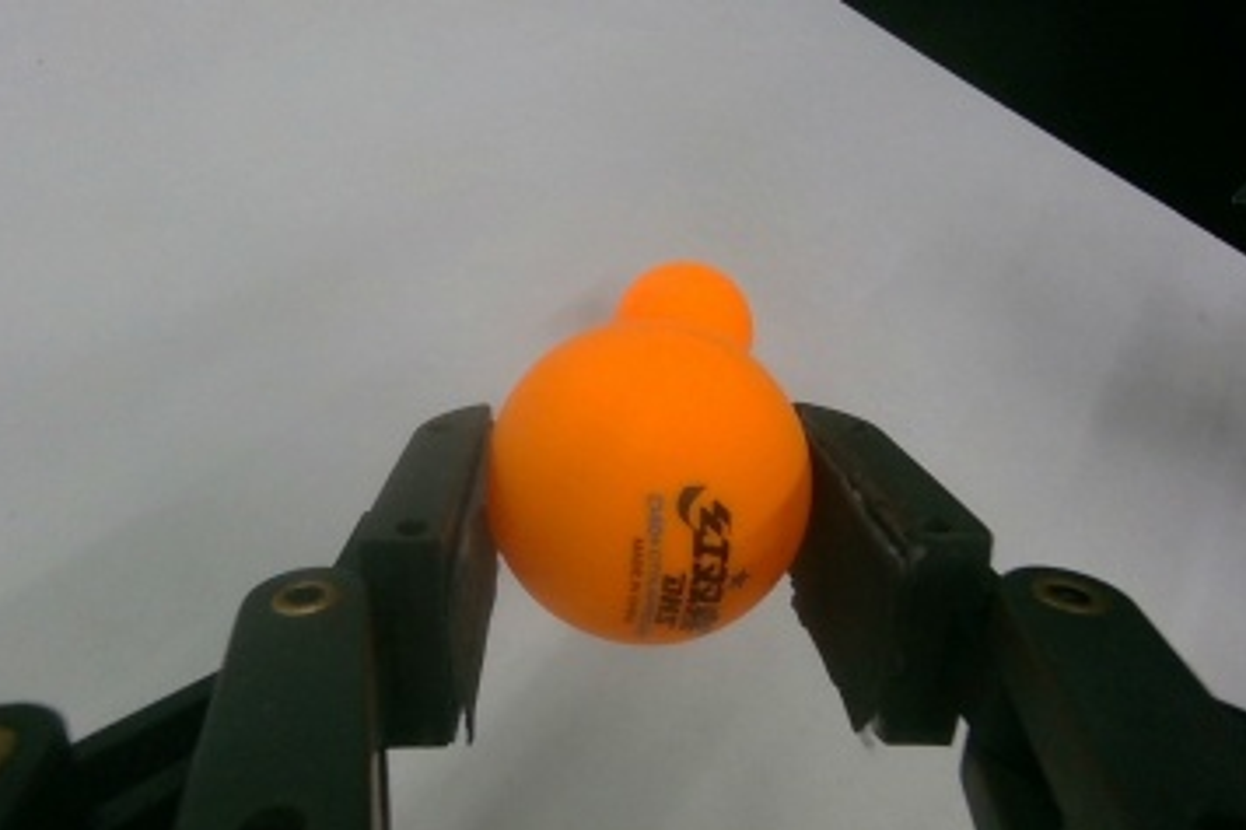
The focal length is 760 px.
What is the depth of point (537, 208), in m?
0.267
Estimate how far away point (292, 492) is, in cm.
18.3
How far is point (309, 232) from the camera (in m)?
0.232
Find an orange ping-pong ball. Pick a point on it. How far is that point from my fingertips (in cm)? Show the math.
Where the fingertips would meet: at (632, 471), depth ≈ 11.4 cm
Orange ping-pong ball: at (652, 481), depth ≈ 6.8 cm
Forward = object depth − fingertip depth = 6.8 − 11.4 = -4.6 cm
Right of the fingertips ≈ -0.2 cm
Down from the fingertips ≈ -0.2 cm
Distance = √(forward² + right² + down²) = √((-4.6)² + (-0.2)² + (-0.2)²) = 4.6 cm
